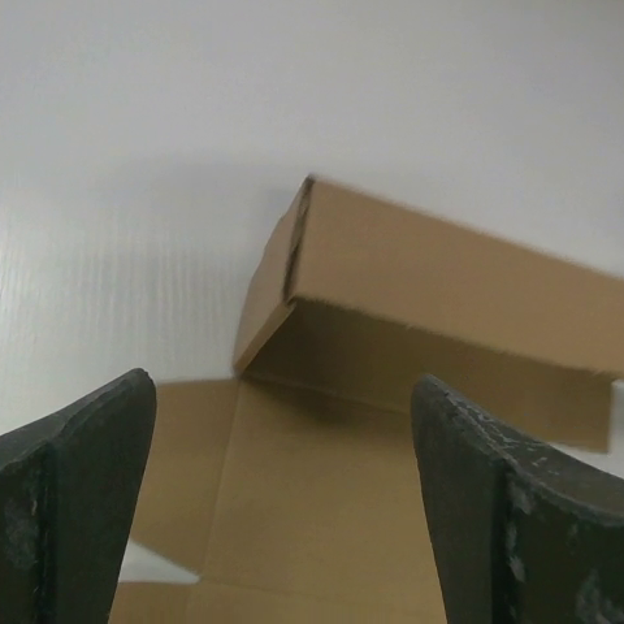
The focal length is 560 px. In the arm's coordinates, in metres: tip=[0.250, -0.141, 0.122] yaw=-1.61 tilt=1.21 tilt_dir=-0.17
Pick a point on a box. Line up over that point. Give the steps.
Box: pixel (482, 280)
Where the gripper would land: (209, 425)
Offset right in the image ≈ 0.081 m
Offset up in the image ≈ 0.045 m
Image right, in the arm's axes = (cos(yaw), sin(yaw)) = (cos(-1.61), sin(-1.61)) = (-0.039, -0.999)
Image up, in the arm's axes = (-sin(yaw), cos(yaw)) = (0.999, -0.039)
Move = offset right * image right + offset up * image up = 0.081 * (-0.039, -0.999) + 0.045 * (0.999, -0.039) = (0.042, -0.083) m
Goal = tip + move = (0.250, -0.141) + (0.042, -0.083) = (0.292, -0.224) m
Distance to move = sqrt(0.042^2 + (-0.083)^2) = 0.093 m
Already lined up (within 0.02 m)? 0.093 >= 0.02, so no
